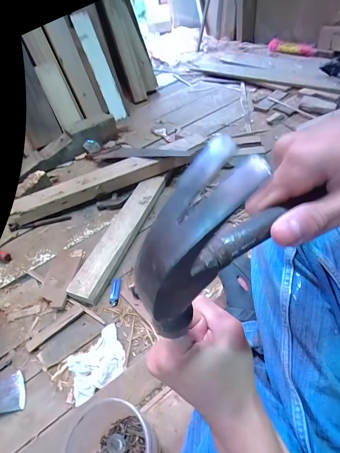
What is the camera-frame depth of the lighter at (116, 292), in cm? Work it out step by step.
Edge pixels: (116, 278), (113, 306)
Physical span across the line of sight ≈ 7.8 cm
Span in pixels = √((116 − 113)² + (306 − 278)²) = 28 px
Focal length ≈ 260 px
Distance from the camera = focal length × physical span / span in pixels = 260 × 7.8 / 28 = 72.4 cm
